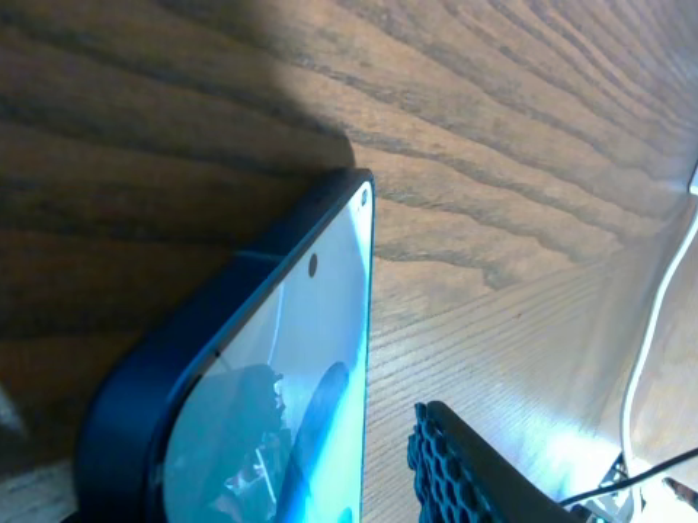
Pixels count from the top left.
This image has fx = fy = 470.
Tell me the sideways distance I'd have to cover to line up with the phone seen at 221,435. I need it in inches.
0.5 inches left.
Compute the depth of the phone seen at 221,435 in camera coordinates.
Options: 4.6 inches | 8.0 inches | 14.1 inches | 2.6 inches
2.6 inches
